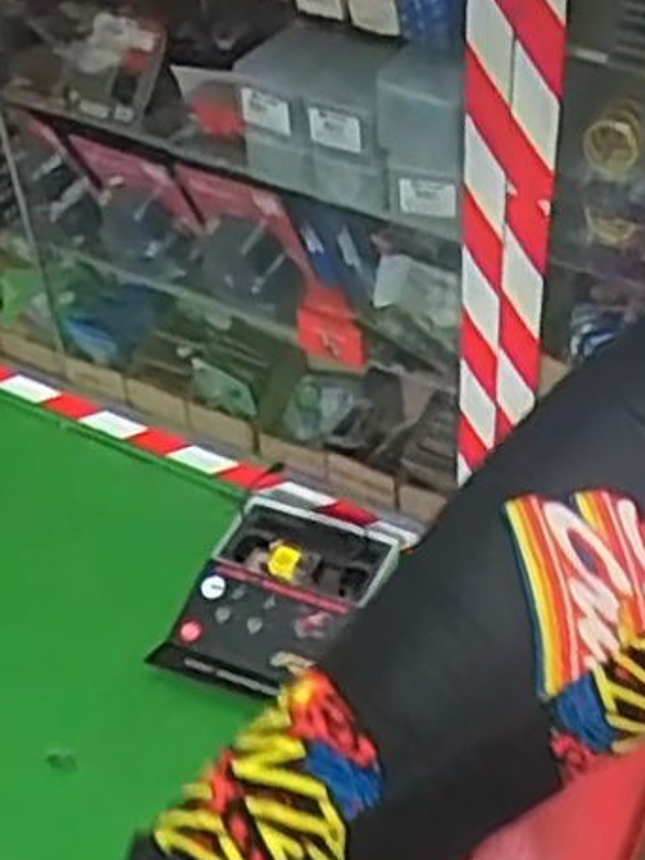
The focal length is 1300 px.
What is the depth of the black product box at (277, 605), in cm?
167.7
